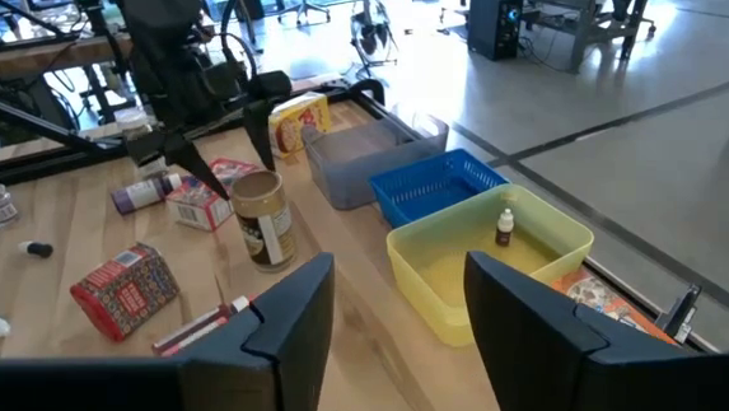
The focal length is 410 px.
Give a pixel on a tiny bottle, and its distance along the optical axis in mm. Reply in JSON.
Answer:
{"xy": [505, 228], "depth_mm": 484}

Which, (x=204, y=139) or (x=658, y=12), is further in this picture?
(x=658, y=12)

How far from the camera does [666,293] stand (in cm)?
142.2

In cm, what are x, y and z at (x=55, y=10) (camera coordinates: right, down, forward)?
(-157.5, -99.2, 210.0)

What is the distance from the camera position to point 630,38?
3.194 metres

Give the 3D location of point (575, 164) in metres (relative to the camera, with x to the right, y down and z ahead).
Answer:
(1.086, -0.210, 2.108)

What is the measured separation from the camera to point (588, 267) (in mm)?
437

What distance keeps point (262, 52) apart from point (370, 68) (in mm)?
1048

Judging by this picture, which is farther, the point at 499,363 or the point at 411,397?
the point at 411,397

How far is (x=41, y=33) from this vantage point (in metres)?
1.681

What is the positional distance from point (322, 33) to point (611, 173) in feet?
9.968

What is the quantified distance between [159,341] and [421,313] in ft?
0.825

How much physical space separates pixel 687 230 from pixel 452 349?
177.6cm

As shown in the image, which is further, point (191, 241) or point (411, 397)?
point (191, 241)

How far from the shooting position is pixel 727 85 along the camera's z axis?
266.0 cm

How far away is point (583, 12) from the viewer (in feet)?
9.431

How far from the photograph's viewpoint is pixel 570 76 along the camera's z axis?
3.014m

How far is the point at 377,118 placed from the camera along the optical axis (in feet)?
2.677
